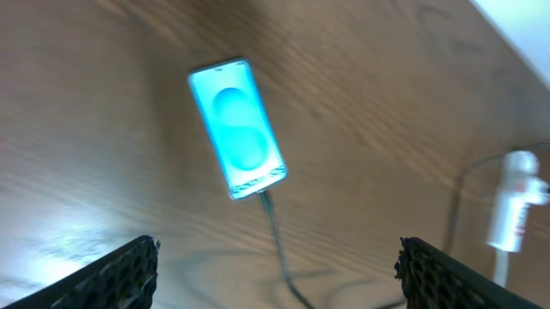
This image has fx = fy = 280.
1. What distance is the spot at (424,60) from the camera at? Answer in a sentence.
Its depth is about 461mm.
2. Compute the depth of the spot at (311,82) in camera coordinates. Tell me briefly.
Looks like 361mm.
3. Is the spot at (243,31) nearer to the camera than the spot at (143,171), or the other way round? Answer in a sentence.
Pretty sure it's the spot at (143,171).
